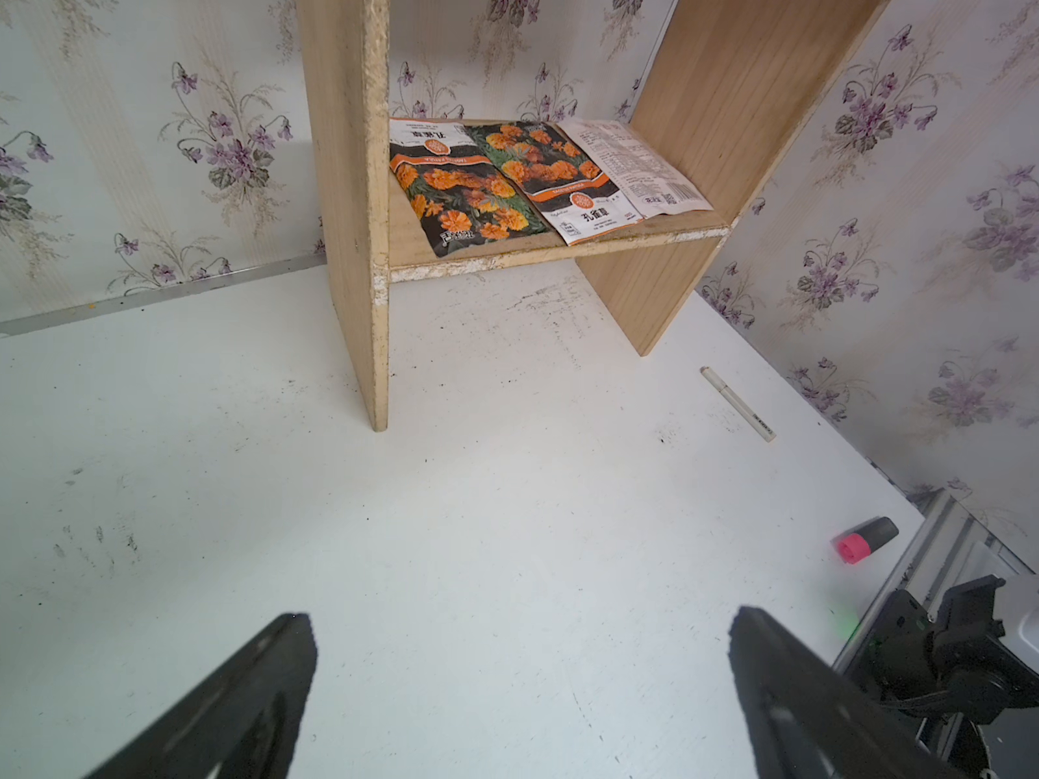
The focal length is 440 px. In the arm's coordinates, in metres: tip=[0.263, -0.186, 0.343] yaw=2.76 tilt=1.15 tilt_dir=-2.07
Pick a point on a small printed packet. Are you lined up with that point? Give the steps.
Small printed packet: pixel (473, 209)
Where the gripper would land if lowered vertically: (418, 718)
Error right in the picture: about -0.016 m, ignoring height (the point only appears right of the landing spot because of the viewpoint)
Error up in the picture: about 0.314 m
Picture right, in the arm's axes = (cos(yaw), sin(yaw)) = (cos(2.76), sin(2.76)) = (-0.928, 0.372)
Picture up, in the arm's axes = (-sin(yaw), cos(yaw)) = (-0.372, -0.928)
Move = error right * picture right + error up * picture up = -0.016 * (-0.928, 0.372) + 0.314 * (-0.372, -0.928) = (-0.102, -0.297) m
Target = tip + move = (0.263, -0.186) + (-0.102, -0.297) = (0.161, -0.483) m
Length of the move = sqrt((-0.102)^2 + (-0.297)^2) = 0.314 m
Lined up (within 0.02 m)? 0.314 >= 0.02, so no
